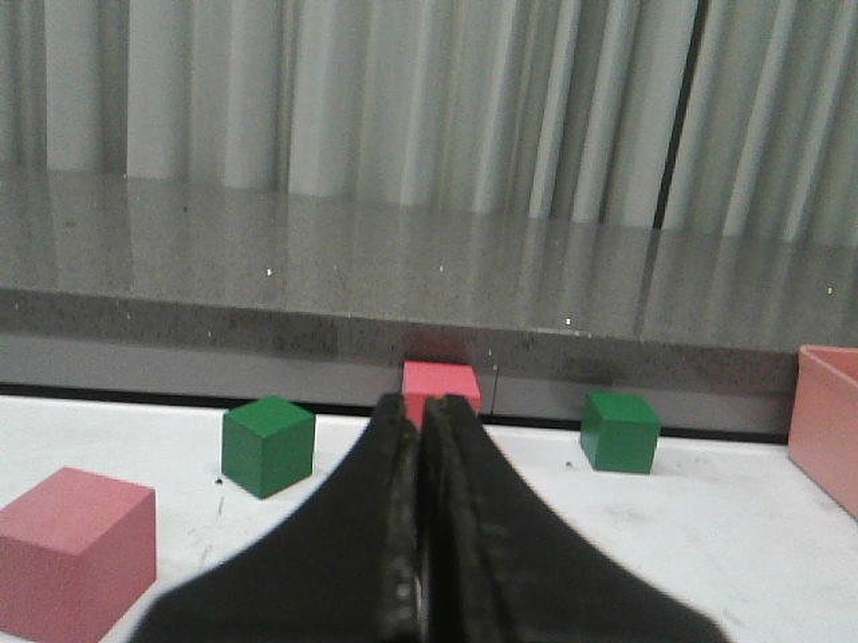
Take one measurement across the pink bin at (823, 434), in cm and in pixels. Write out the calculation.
Physical size ≈ 12.2 cm
Edge pixels: (823, 347), (823, 488)
Size in the image = 488 − 347 = 141 px
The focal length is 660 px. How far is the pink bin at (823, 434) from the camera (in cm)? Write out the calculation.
Depth = focal length × physical size ÷ size in the image = 660 × 12.2 ÷ 141 = 57.1 cm
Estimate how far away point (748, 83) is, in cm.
115.9
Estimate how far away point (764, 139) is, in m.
1.17
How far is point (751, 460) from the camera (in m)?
0.59
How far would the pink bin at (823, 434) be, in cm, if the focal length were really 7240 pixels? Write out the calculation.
Depth = focal length × physical size ÷ size in the image = 7240 × 12.2 ÷ 141 = 626.4 cm
